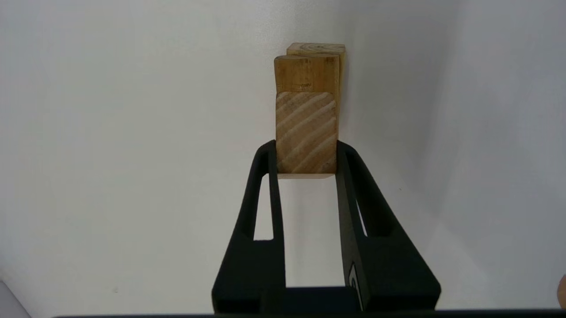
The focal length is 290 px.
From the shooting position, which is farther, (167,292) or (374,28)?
(167,292)

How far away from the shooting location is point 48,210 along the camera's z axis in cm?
26.9

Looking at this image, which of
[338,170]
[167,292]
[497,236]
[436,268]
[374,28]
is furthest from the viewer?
[167,292]

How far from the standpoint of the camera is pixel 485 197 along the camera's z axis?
0.193 metres

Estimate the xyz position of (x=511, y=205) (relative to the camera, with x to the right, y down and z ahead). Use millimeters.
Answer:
(154, 29, 193)

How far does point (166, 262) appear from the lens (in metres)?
0.281

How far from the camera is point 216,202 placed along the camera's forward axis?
0.763ft

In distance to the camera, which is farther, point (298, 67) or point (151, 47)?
point (151, 47)

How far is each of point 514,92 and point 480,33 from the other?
4.0 centimetres

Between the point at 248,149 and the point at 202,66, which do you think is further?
the point at 248,149

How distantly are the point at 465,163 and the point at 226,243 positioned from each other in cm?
19.8

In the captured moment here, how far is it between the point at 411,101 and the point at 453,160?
0.166ft

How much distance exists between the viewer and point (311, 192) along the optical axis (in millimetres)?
213

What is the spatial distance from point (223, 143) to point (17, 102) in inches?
6.30

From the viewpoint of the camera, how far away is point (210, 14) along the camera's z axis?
0.162 m

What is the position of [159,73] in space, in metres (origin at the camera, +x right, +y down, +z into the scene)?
(-0.083, -0.058, 0.184)

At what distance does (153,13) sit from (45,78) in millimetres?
101

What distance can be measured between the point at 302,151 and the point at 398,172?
102 millimetres

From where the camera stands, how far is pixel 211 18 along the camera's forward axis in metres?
0.163

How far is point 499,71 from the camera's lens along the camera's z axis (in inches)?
6.05

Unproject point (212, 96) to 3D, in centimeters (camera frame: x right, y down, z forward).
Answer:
(-4.9, -4.3, 18.7)

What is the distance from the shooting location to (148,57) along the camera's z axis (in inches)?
7.08

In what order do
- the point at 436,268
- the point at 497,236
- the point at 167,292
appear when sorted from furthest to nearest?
the point at 167,292 → the point at 436,268 → the point at 497,236
